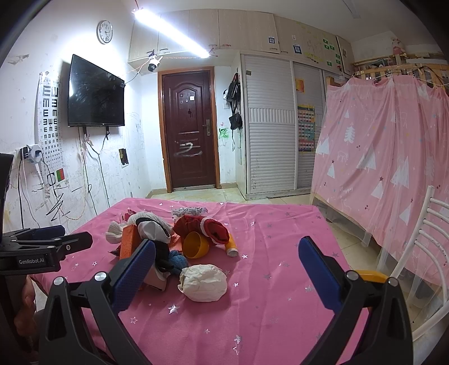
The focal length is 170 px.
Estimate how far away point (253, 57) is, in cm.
174.8
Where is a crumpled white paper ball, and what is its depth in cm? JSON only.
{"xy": [203, 281], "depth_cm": 16.9}
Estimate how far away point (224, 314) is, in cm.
15.6
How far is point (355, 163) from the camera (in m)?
1.204
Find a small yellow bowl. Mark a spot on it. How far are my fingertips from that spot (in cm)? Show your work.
Where the fingertips would meet: pixel (226, 238), depth ≈ 12.9 cm
Small yellow bowl: pixel (195, 247), depth ≈ 25.8 cm
Ahead = object depth − fingertip depth = 25.8 − 12.9 = 12.9 cm
Right of the fingertips ≈ -4.8 cm
Down from the fingertips ≈ 5.1 cm
Straight-line distance = √(ahead² + right² + down²) = √(12.9² + (-4.8)² + 5.1²) = 14.7 cm
